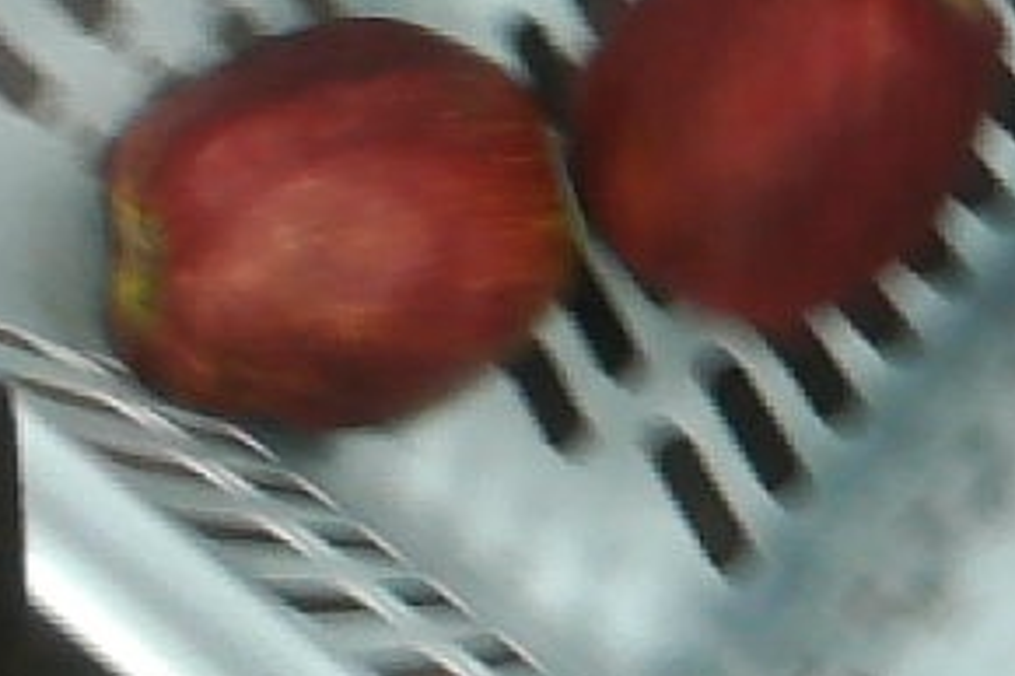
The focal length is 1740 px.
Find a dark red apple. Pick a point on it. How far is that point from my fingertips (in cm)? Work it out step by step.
Where the fingertips would meet: at (646, 517), depth ≈ 12.0 cm
Dark red apple: at (337, 222), depth ≈ 28.5 cm
Forward = object depth - fingertip depth = 28.5 - 12.0 = 16.5 cm
Right of the fingertips ≈ -5.1 cm
Down from the fingertips ≈ -0.7 cm
Total distance = √(forward² + right² + down²) = √(16.5² + (-5.1)² + (-0.7)²) = 17.3 cm
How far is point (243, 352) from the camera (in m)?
0.282
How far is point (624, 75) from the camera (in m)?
0.317
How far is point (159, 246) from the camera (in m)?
0.284
